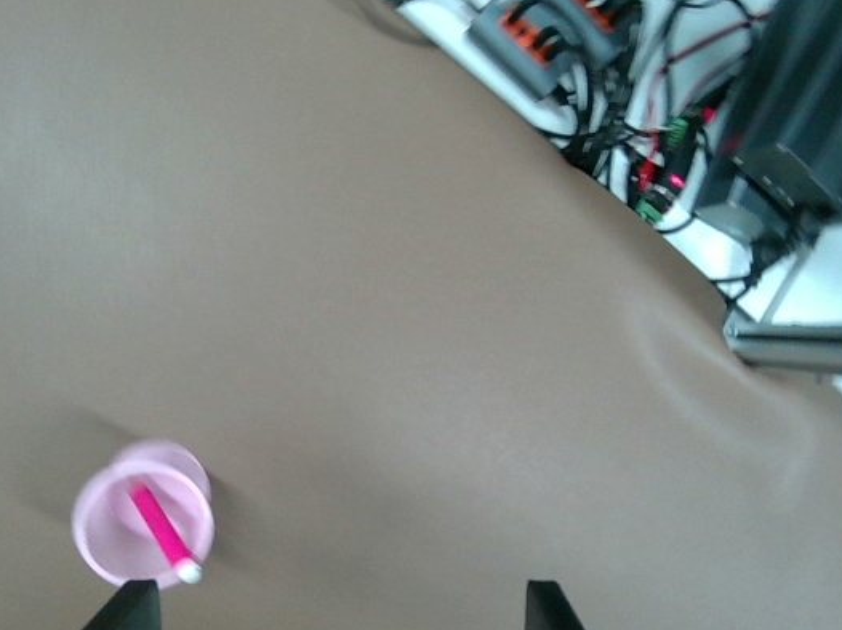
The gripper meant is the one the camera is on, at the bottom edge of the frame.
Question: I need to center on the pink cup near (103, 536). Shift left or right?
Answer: Left.

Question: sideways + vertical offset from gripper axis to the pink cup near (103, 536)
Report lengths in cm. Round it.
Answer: Left: 20 centimeters, down: 8 centimeters.

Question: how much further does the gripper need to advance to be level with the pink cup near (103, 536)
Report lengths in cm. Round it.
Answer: 29 centimeters.

